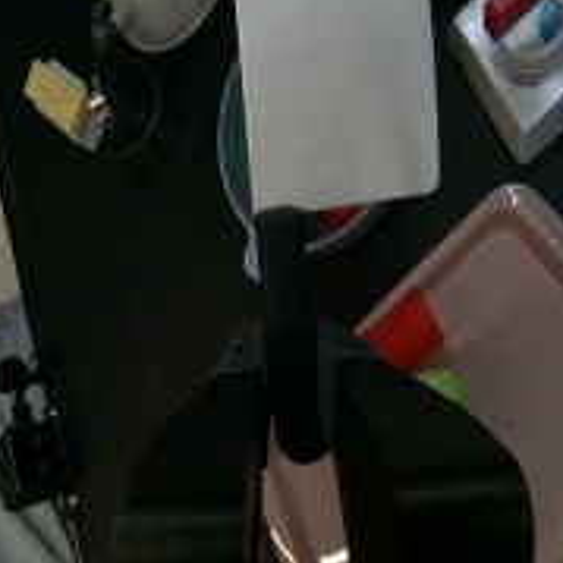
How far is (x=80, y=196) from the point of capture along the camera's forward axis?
1.456 feet

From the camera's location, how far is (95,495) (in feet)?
1.287

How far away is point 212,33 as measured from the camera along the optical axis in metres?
0.397

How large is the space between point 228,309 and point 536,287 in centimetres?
19.8

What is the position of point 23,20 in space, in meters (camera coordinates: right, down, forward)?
(-0.277, -0.210, 0.521)

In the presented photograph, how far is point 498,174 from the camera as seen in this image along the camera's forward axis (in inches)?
11.14

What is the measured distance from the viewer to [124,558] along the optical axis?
0.229 ft

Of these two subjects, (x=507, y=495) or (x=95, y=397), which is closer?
(x=507, y=495)

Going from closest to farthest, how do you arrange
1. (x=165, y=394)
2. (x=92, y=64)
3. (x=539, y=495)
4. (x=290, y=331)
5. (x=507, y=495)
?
(x=507, y=495)
(x=290, y=331)
(x=539, y=495)
(x=165, y=394)
(x=92, y=64)

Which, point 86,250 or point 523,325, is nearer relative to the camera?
point 523,325

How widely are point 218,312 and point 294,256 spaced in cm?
24.7

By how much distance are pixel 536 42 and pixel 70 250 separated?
14.87 inches

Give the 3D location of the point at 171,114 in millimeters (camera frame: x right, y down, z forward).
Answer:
(-91, -103, 406)

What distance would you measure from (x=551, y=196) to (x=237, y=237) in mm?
202

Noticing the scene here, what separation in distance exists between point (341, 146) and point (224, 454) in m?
0.064

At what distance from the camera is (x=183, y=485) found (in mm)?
74

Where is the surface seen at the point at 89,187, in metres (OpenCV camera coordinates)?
(-0.173, -0.064, 0.440)

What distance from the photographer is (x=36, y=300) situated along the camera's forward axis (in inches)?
17.84

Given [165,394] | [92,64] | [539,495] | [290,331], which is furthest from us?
[92,64]

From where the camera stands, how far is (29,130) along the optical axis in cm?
49.0

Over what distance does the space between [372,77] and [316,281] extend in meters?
0.213

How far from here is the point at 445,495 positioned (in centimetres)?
7.2

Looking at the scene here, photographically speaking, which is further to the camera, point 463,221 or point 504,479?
point 463,221
